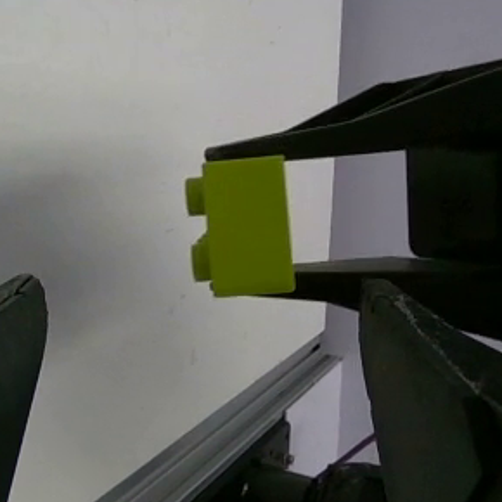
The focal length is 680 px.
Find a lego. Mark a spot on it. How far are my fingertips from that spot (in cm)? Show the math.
Where the fingertips would meet: at (199, 292), depth ~ 14.9 cm
Lego: at (246, 224), depth ~ 16.0 cm
Forward = object depth - fingertip depth = 16.0 - 14.9 = 1.1 cm
Right of the fingertips ~ 1.1 cm
Down from the fingertips ~ -1.5 cm
Straight-line distance = sqrt(forward**2 + right**2 + down**2) = sqrt(1.1**2 + 1.1**2 + (-1.5)**2) = 2.2 cm
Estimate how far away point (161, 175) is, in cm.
44.0
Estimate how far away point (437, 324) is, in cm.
11.2
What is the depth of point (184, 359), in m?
0.490
